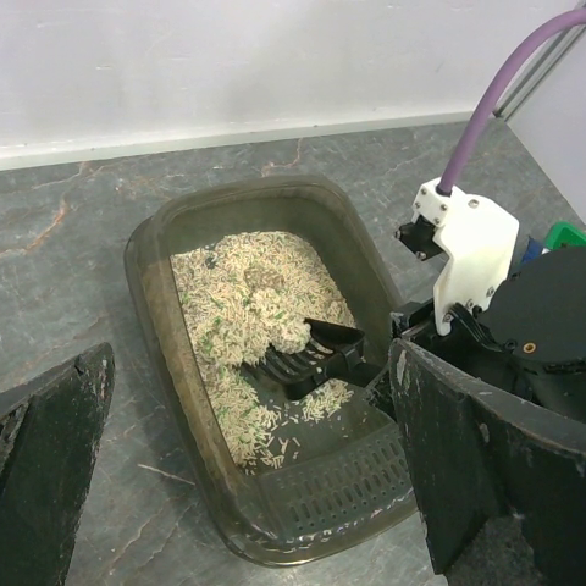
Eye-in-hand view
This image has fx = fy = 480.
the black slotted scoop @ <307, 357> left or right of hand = Right
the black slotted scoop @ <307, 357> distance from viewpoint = 495 millimeters
